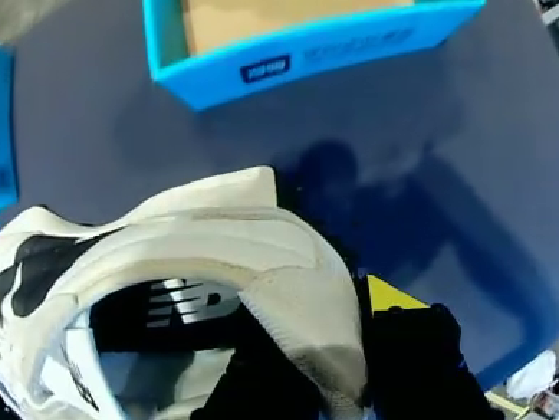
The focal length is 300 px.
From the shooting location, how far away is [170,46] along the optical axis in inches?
11.34

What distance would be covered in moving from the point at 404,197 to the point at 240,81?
261mm

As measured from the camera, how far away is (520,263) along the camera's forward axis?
0.390 meters

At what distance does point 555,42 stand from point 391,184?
1368 millimetres

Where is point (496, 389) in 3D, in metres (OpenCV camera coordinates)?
(1.176, 1.152, 1.230)

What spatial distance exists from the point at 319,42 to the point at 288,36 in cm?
4.6

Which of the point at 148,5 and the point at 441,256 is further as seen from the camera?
the point at 441,256

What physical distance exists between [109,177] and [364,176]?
367mm

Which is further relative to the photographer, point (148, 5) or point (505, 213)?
point (505, 213)

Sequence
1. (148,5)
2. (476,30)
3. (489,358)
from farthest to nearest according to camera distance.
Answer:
1. (489,358)
2. (476,30)
3. (148,5)

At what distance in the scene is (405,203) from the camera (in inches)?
15.23

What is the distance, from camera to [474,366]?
41.0 centimetres

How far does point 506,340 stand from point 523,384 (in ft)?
4.425

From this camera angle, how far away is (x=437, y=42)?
0.339 metres

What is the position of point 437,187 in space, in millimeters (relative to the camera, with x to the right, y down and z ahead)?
(221, -28, 383)

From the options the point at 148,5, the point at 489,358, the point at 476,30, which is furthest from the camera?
the point at 489,358

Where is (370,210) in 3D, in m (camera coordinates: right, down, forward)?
(0.119, 0.002, 0.389)

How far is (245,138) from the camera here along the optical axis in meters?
0.386

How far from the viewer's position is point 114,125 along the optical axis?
1.283 ft

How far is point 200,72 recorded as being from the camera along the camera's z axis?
0.262m

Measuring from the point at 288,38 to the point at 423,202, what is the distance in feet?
0.929

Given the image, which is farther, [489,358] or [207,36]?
[489,358]

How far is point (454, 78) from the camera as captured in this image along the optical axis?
36.5cm
